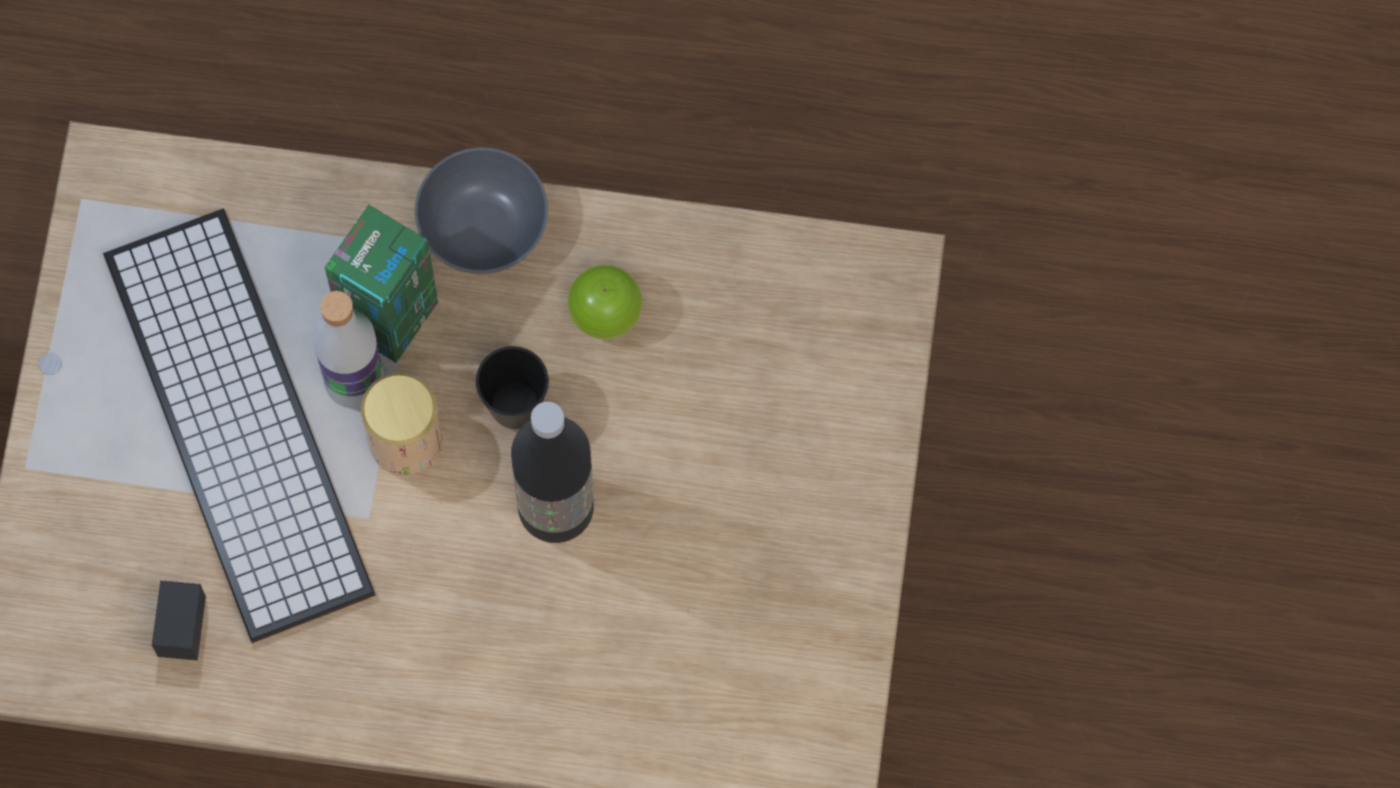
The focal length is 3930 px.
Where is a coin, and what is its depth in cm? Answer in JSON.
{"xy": [50, 363], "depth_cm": 393.6}
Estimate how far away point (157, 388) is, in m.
3.917
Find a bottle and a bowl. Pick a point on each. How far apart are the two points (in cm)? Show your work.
Bottle: pixel (552, 475), depth ≈ 369.2 cm
Bowl: pixel (481, 210), depth ≈ 398.7 cm
Gap in the image plane ≈ 27.6 cm
Depth gap = 398.7 - 369.2 = 29.5 cm
Total distance = sqrt(gap in the image plane^2 + depth gap^2) = sqrt(27.6^2 + 29.5^2) = 40.4 cm
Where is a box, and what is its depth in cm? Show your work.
Location: (385, 278)
Opposite edges: (362, 312), (416, 233)
Size in pixels = sqrt((416 - 362)^2 + (312 - 233)^2) = 96 px
Actual size ≈ 9.6 cm
Distance = focal length * actual size / size in pixels = 3930 * 9.6 / 96 = 393.0 cm
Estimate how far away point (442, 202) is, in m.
3.979
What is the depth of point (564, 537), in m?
3.872
